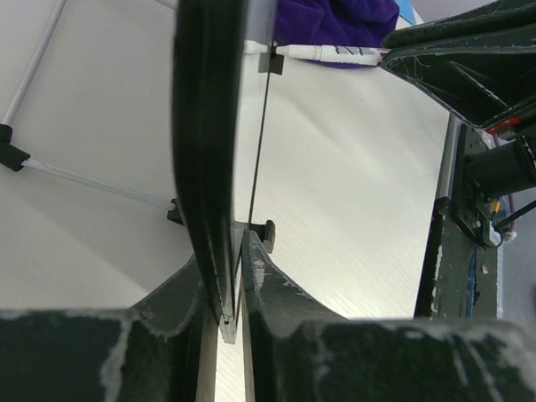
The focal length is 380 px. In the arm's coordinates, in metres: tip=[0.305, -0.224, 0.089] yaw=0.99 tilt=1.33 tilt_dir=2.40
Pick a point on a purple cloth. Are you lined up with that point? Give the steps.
Purple cloth: pixel (336, 11)
Spot straight below the gripper: (149, 276)
Error right in the picture ~ 0.180 m
Error up in the picture ~ 0.295 m
Picture right, in the arm's axes = (cos(yaw), sin(yaw)) = (cos(0.99), sin(0.99)) = (0.549, 0.836)
Picture up, in the arm's axes = (-sin(yaw), cos(yaw)) = (-0.836, 0.549)
Move = error right * picture right + error up * picture up = 0.180 * (0.549, 0.836) + 0.295 * (-0.836, 0.549) = (-0.148, 0.312) m
New position = tip + move = (0.305, -0.224) + (-0.148, 0.312) = (0.157, 0.088) m
Length of the move = sqrt((-0.148)**2 + 0.312**2) = 0.345 m
Lined up (within 0.02 m)? 0.345 >= 0.02, so no
